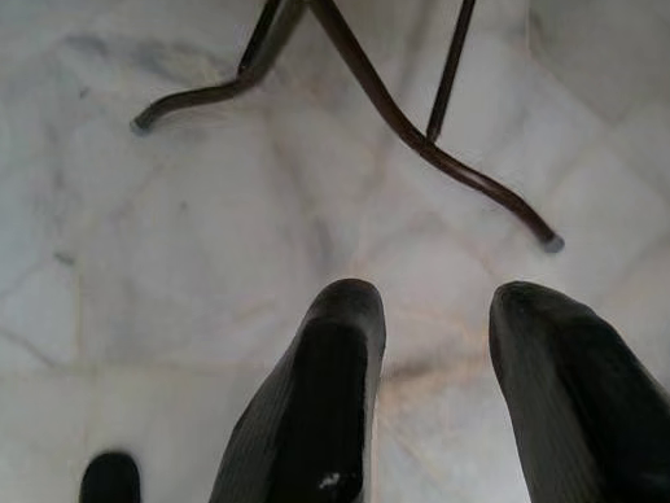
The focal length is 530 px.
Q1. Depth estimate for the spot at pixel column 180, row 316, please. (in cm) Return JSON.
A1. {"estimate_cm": 69.7}

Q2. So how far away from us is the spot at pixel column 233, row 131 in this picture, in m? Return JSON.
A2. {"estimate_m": 0.807}

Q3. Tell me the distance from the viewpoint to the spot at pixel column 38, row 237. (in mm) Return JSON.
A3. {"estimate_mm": 761}

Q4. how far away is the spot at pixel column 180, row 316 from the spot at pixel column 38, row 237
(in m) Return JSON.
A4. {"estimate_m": 0.255}

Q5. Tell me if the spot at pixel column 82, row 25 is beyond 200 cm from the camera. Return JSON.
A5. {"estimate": false}

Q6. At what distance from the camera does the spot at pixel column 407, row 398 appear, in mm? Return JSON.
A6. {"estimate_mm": 640}

